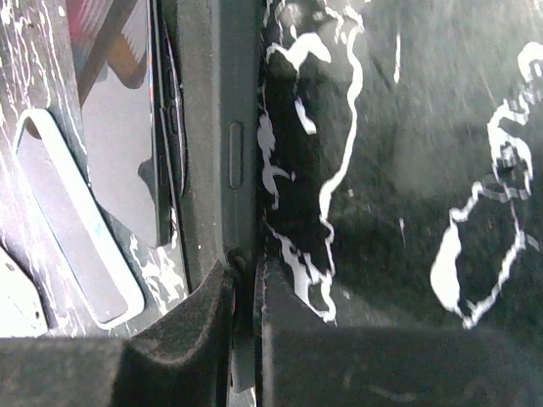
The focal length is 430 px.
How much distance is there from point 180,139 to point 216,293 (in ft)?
0.294

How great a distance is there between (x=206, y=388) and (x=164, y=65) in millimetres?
136

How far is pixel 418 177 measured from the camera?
11.8cm

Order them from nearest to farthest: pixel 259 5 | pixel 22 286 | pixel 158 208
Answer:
pixel 259 5
pixel 158 208
pixel 22 286

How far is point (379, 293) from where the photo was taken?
140mm

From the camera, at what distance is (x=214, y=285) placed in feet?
0.364

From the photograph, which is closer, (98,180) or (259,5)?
(259,5)

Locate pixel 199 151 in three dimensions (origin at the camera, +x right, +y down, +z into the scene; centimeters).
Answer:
(-2.9, -2.1, 16.8)

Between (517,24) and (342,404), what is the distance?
0.094 metres

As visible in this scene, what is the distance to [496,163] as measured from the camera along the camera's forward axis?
10.3 cm

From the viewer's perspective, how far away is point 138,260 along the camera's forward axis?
258mm

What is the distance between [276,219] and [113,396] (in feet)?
0.423

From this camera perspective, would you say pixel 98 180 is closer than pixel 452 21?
No

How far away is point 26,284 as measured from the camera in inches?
17.86

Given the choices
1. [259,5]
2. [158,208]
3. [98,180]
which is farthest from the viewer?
[98,180]

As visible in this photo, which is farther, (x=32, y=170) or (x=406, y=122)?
(x=32, y=170)

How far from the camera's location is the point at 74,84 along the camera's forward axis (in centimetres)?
24.0

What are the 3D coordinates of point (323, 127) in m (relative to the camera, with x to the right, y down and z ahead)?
(0.016, -0.024, 0.134)

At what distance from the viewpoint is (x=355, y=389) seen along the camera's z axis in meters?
0.031

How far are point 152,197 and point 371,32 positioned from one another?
0.130m

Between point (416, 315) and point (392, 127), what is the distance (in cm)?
6.0

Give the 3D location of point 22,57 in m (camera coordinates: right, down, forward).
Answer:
(-0.164, -0.096, 0.278)

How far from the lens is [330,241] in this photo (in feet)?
0.483
